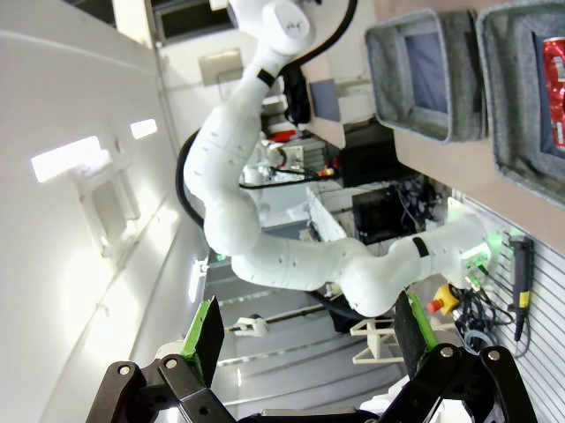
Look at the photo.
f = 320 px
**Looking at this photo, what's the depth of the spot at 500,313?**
~0.66 metres

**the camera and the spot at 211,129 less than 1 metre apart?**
yes

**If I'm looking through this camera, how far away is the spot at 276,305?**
~4.21 metres

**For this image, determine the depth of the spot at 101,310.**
~1.99 metres

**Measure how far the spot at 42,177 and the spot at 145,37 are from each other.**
~4.53 metres

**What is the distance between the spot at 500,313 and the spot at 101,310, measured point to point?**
~2.28 metres

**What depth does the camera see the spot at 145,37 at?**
~4.91 metres

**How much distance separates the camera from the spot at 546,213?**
~0.35 metres

